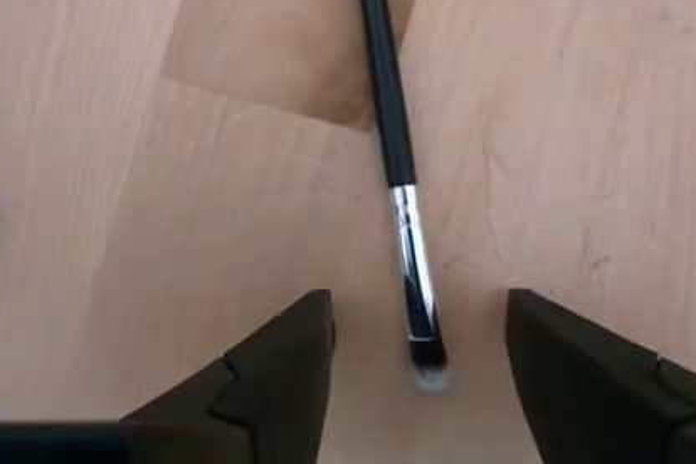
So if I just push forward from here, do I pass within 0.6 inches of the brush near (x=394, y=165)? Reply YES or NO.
NO
